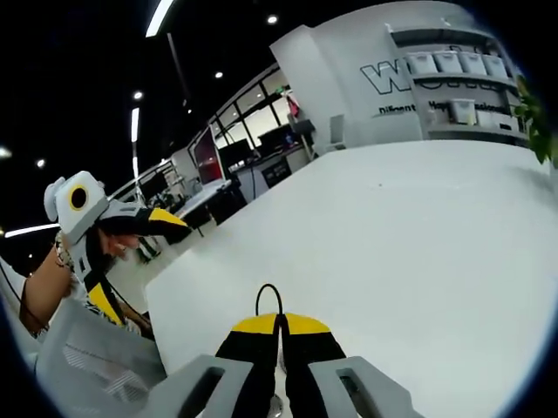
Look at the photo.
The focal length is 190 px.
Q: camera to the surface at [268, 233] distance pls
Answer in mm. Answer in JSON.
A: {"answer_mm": 431}
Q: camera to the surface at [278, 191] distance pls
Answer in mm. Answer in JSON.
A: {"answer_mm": 719}
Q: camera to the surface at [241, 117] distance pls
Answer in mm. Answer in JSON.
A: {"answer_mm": 3531}
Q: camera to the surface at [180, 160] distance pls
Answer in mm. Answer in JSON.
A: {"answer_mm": 4482}
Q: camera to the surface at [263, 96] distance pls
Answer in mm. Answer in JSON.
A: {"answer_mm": 2987}
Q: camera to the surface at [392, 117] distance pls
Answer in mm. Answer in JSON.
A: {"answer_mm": 821}
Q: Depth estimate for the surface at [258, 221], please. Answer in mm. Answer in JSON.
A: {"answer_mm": 524}
